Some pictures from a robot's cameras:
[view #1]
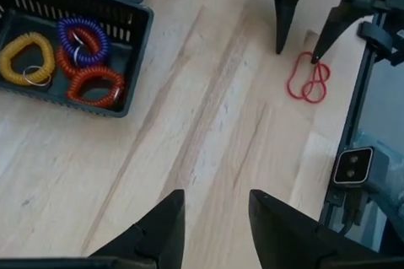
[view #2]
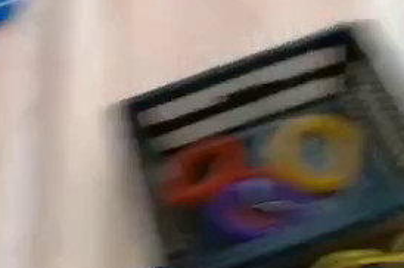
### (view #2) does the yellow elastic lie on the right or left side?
right

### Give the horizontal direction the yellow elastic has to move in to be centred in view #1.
right

